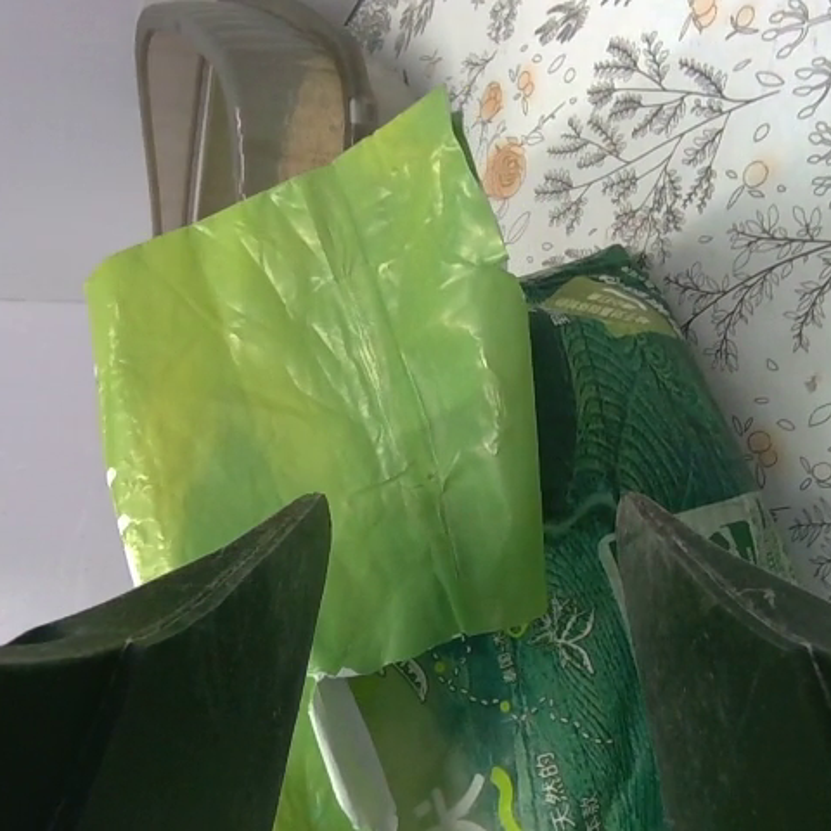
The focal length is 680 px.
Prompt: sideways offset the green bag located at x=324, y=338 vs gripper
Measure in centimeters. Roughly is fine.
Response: 4 cm left, roughly.

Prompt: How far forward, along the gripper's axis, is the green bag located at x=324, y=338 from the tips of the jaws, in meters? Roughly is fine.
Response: Roughly 0.05 m.

